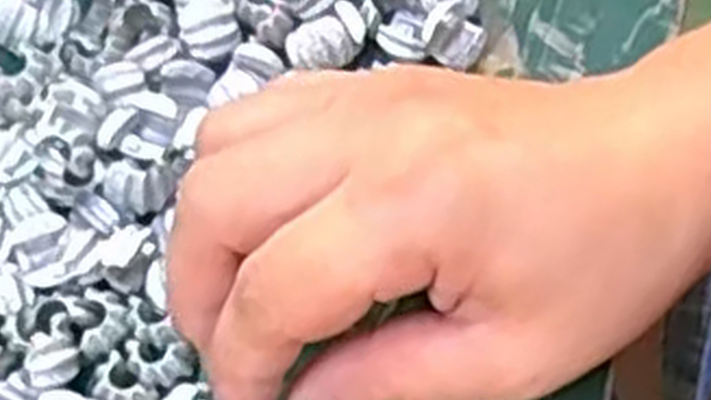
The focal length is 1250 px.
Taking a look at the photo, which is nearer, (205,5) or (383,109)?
(383,109)

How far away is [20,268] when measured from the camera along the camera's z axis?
314mm

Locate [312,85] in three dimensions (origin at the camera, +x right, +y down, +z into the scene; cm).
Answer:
(-0.9, -2.5, 27.4)

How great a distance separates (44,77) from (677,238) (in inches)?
6.87

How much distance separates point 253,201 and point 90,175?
0.256 feet

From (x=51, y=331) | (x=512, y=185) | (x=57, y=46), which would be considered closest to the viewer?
(x=512, y=185)

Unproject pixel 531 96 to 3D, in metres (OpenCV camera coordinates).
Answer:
(0.038, -0.022, 0.266)

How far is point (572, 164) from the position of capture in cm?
24.4

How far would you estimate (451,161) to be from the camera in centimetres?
23.7

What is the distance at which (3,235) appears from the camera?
0.319m

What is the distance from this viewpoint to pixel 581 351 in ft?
0.830

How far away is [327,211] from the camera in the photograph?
0.243 meters

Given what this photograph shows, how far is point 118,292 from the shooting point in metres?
0.314

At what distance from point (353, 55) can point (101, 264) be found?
8.4 centimetres

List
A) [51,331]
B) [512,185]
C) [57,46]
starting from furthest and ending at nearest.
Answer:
[57,46] > [51,331] > [512,185]

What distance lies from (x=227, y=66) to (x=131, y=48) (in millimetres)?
25

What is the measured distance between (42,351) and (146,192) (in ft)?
0.151

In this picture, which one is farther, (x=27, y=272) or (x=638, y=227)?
(x=27, y=272)

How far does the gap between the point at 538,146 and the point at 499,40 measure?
0.101 meters

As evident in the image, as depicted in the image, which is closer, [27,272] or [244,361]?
[244,361]

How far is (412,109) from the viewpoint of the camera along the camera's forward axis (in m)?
0.248

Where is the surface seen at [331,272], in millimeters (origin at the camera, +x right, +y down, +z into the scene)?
(-4, 14, 241)

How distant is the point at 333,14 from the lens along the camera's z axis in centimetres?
33.7
